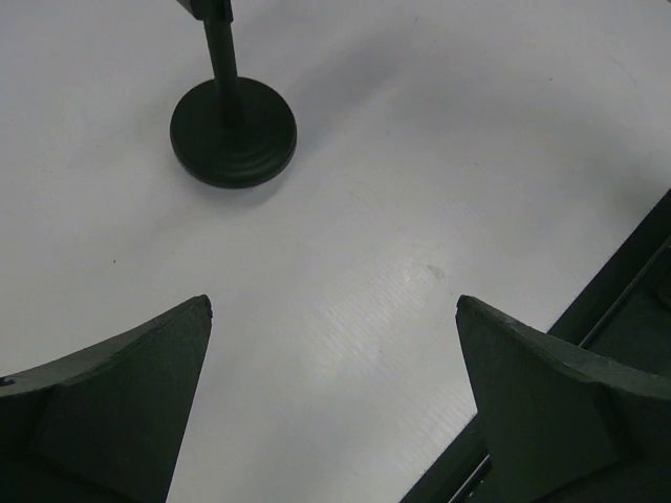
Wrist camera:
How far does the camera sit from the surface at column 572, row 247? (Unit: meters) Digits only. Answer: 0.428
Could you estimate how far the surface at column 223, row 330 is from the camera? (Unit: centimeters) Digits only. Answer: 37.8
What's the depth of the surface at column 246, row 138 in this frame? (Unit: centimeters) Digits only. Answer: 37.0
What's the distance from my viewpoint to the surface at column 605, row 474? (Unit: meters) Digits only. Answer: 0.069
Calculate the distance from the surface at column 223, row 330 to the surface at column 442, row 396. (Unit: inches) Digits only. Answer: 8.3
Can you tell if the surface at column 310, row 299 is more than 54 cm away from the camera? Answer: no
